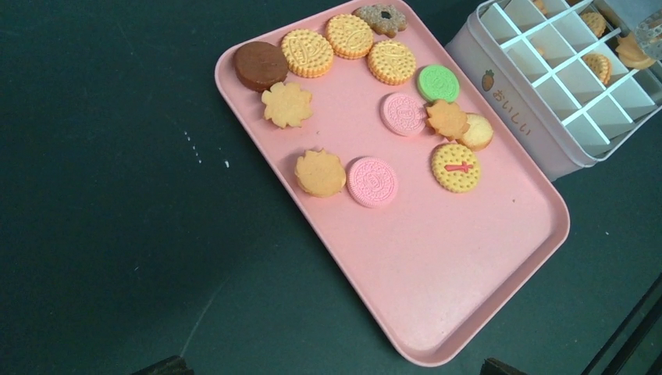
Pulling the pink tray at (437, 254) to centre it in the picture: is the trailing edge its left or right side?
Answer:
Right.
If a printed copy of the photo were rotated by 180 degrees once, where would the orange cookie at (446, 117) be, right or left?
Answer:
Left.
